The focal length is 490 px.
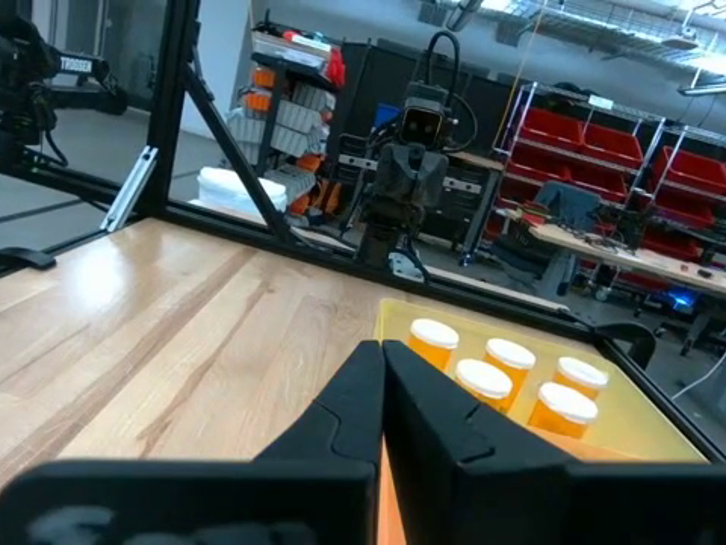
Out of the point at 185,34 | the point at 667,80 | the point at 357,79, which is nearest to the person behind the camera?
the point at 185,34

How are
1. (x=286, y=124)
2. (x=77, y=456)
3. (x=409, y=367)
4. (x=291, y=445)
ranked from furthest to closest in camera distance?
(x=286, y=124), (x=77, y=456), (x=409, y=367), (x=291, y=445)

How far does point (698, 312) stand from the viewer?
12.872 feet

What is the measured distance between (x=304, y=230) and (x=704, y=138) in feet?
13.969

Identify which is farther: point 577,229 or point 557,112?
point 557,112

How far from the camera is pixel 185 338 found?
450 mm

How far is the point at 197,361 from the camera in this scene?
42.2 cm

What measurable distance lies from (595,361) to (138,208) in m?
0.681

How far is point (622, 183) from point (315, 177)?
2.368m

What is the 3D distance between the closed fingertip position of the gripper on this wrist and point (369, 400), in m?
0.034

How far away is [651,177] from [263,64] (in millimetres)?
3084

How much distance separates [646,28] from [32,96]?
16.423 feet

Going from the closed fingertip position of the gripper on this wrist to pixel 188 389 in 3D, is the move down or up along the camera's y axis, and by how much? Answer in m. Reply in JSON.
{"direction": "down", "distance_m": 0.075}

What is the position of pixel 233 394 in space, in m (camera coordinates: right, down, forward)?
(-0.106, 0.100, 0.394)

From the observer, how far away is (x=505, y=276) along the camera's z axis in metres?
3.707

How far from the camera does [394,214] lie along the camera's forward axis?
2.401ft

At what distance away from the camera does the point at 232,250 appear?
0.718m

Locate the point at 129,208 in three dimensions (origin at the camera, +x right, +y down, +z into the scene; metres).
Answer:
(-0.335, -0.092, 0.678)

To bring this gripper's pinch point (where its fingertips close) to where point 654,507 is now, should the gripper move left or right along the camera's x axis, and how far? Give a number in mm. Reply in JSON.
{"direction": "right", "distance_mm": 18}

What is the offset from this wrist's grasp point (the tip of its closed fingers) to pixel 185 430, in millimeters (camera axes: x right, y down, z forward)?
(-130, 93, 228)

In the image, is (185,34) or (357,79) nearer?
(185,34)

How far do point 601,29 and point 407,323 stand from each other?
4.950 meters

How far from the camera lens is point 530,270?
3200 mm

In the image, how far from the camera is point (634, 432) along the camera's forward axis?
0.455 meters

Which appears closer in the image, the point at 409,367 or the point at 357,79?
the point at 409,367

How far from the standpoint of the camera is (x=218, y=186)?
213.7 centimetres

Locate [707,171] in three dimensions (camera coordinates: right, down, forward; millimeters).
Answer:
(2565, -752, 3814)
